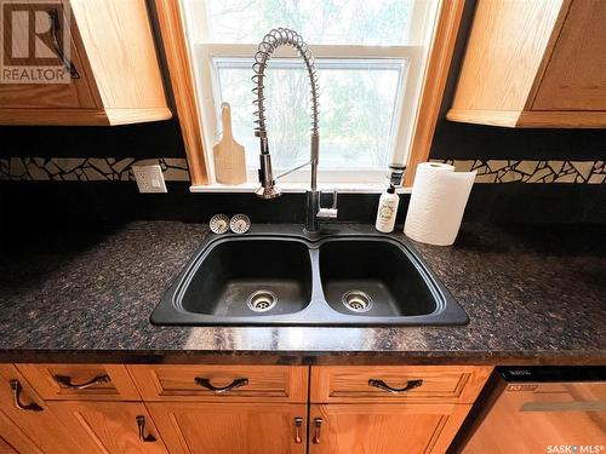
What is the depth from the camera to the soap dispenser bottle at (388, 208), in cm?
95.6
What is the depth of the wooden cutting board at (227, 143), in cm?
92.6
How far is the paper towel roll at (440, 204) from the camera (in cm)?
86.4
